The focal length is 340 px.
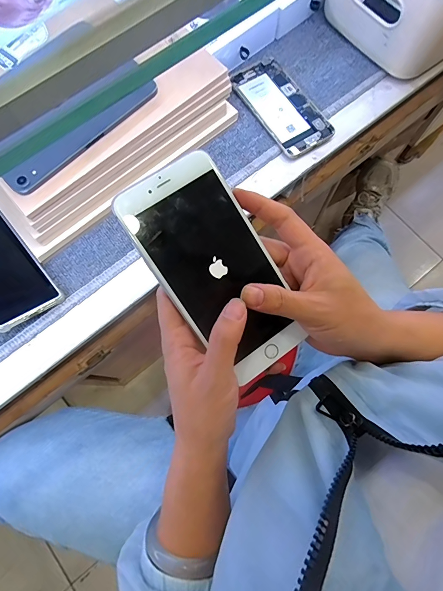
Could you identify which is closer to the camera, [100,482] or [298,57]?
[100,482]

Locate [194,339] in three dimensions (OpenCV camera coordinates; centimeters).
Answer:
(-1.9, 3.0, 24.0)

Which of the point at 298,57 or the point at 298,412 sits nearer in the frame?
the point at 298,412

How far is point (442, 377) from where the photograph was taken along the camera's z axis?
0.212 m

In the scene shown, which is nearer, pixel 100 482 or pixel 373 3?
pixel 100 482

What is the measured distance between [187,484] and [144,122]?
0.362m

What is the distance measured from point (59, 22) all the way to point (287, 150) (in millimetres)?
315

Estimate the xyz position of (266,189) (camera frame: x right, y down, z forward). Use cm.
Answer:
(5.9, -13.8, 44.9)

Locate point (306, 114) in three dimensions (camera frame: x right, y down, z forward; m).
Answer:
(0.116, -0.247, 0.468)

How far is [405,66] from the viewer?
46.5 cm

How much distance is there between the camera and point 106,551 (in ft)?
1.233

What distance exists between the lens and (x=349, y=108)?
18.77 inches

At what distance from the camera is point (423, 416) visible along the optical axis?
0.187 metres

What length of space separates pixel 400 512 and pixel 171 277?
18.2cm

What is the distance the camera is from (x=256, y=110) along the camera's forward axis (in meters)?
0.468

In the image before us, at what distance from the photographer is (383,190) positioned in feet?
3.144

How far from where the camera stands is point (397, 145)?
0.997 meters

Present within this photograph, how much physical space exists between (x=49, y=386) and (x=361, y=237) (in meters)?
0.566

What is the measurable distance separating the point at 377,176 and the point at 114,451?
0.935 metres

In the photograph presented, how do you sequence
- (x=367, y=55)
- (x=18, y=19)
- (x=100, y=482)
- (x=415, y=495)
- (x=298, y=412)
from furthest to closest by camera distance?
(x=367, y=55)
(x=18, y=19)
(x=100, y=482)
(x=298, y=412)
(x=415, y=495)

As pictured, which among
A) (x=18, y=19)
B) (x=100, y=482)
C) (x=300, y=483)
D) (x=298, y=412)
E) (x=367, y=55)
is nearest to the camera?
(x=300, y=483)

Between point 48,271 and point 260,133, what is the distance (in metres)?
0.326

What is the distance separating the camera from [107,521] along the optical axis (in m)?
0.373
